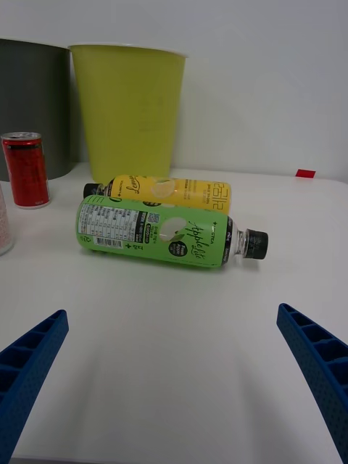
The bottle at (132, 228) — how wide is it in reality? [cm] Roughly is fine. 6
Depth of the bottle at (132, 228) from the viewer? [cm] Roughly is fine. 30
